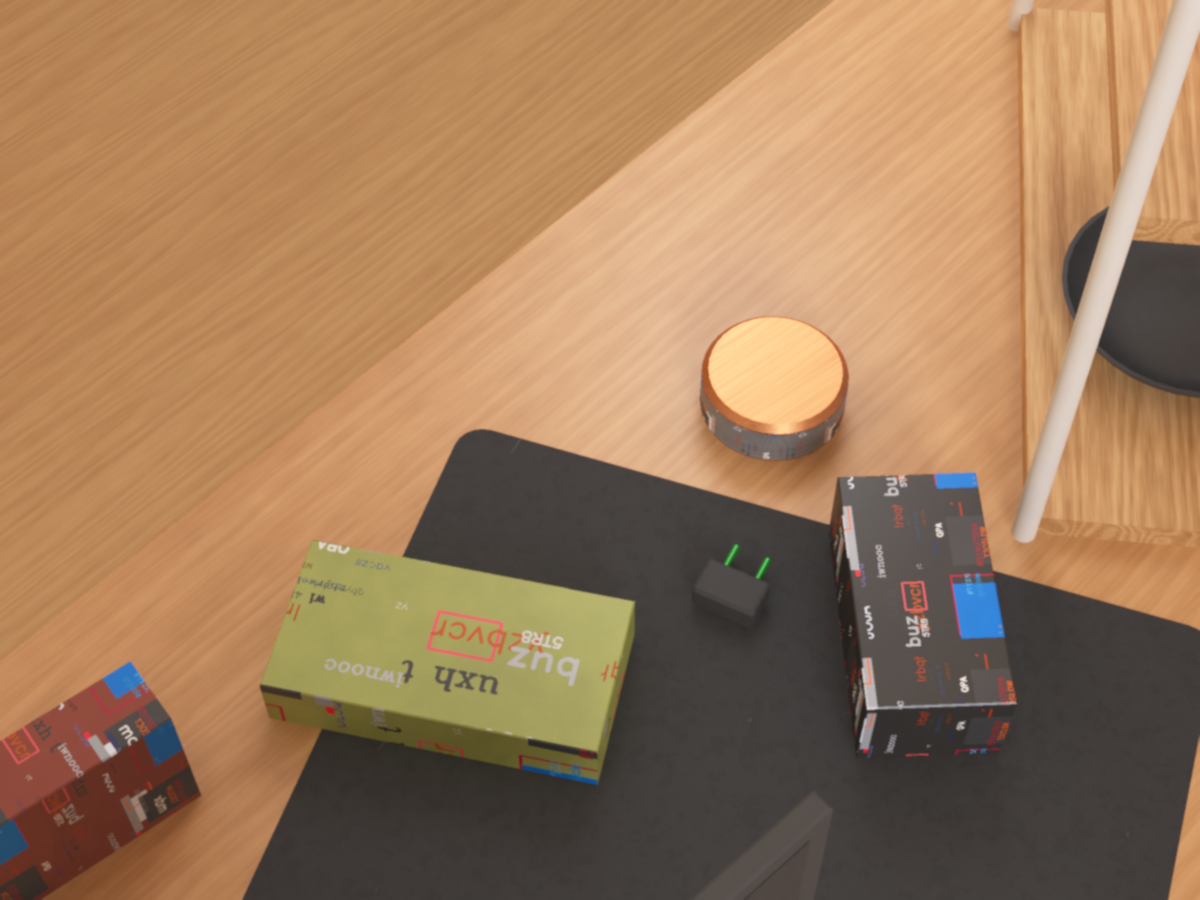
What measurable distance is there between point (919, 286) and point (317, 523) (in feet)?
1.30

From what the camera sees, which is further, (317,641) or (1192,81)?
(317,641)

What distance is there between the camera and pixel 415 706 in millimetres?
1028

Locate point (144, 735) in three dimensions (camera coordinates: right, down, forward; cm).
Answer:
(-21.9, 13.7, 96.5)

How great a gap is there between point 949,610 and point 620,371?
266 mm

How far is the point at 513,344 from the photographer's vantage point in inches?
47.63

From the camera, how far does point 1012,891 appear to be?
1010 millimetres

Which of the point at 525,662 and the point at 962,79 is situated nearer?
the point at 525,662

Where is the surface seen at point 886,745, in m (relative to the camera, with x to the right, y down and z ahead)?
(0.149, 0.153, 1.040)

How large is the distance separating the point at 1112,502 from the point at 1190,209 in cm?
25.3

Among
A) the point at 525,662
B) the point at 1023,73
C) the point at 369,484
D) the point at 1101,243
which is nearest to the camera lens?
the point at 1101,243

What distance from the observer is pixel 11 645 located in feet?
7.12

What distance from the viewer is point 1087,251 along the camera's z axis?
1199mm

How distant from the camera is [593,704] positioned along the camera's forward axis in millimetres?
1028

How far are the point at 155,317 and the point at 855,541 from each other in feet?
5.04

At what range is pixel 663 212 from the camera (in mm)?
1270

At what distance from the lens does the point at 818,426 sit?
1139 millimetres
